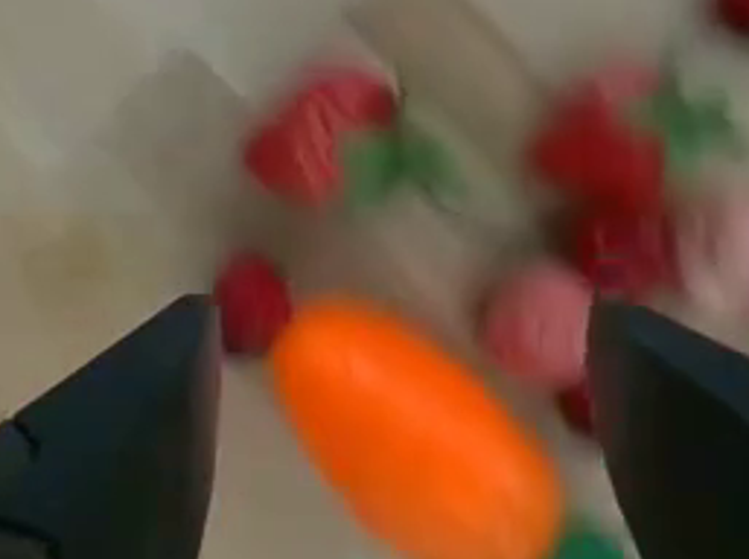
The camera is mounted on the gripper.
If a printer prints this photo starting from its top edge, which of the small red fruit located at (249, 283) or the strawberry located at (316, 152) gets printed first? -> the strawberry
Ranked by vertical place in the image, with rank 1 nearest the top edge, which of the strawberry located at (316, 152) or the small red fruit located at (249, 283) has the higher-numbered rank? -> the small red fruit
